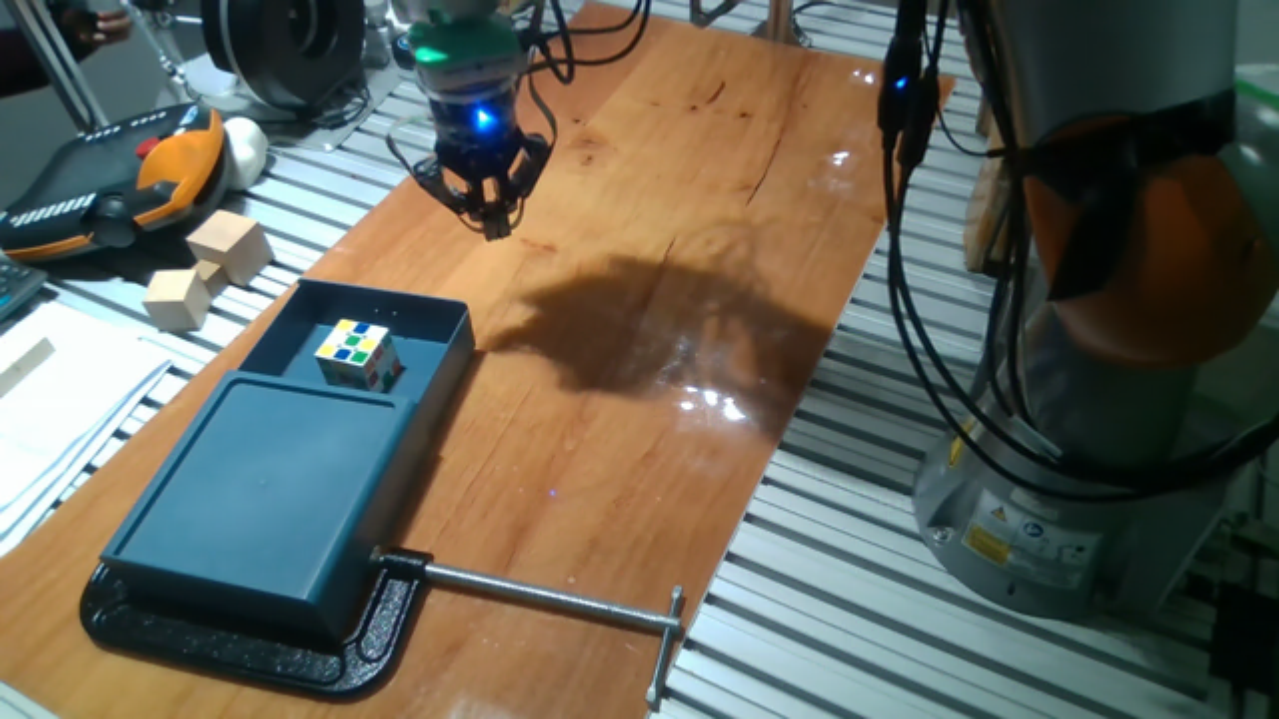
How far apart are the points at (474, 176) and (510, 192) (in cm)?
5.0
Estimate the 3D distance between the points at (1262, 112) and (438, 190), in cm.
64.5
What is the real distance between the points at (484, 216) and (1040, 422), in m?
0.539
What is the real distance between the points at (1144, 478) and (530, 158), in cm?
58.6
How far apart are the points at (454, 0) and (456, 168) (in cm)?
18.4
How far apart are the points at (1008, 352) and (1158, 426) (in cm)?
11.3
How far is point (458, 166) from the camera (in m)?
0.858
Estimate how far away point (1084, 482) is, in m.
0.663
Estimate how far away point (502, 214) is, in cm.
91.6
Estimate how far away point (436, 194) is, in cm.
86.9
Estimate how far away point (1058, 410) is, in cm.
66.6
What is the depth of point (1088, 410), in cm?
65.8
